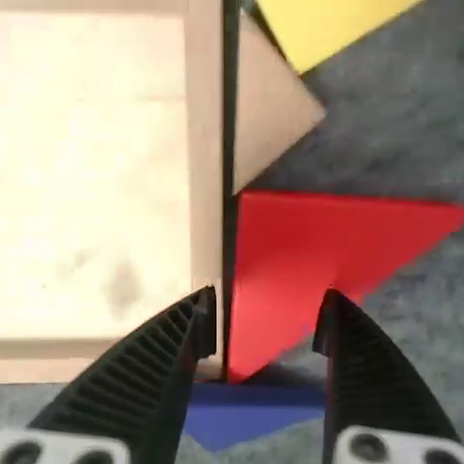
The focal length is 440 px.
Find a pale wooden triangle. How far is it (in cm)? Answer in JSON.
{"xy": [269, 110], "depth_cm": 12.0}
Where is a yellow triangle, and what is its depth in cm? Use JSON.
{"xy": [327, 29], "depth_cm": 11.3}
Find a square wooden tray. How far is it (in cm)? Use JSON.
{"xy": [206, 145], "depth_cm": 12.4}
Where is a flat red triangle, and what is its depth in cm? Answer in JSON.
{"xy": [317, 255], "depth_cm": 13.3}
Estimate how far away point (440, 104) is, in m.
0.130
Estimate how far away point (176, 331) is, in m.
0.109
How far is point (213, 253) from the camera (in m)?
0.136
